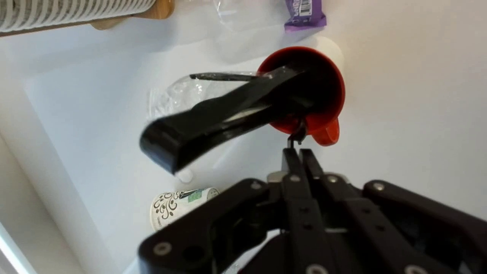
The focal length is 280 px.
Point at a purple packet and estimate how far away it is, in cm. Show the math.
Location: (304, 17)
Edges: (290, 15), (325, 15)
Span in the image = 325 - 290 = 35 px
Physical span ≈ 4.0 cm
Depth = focal length * physical span / span in the image = 280 * 4.0 / 35 = 32.0 cm
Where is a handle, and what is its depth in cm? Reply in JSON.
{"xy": [328, 134], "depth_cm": 29.9}
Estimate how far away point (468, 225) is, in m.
0.096
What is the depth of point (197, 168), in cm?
51.1
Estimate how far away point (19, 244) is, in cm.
71.5
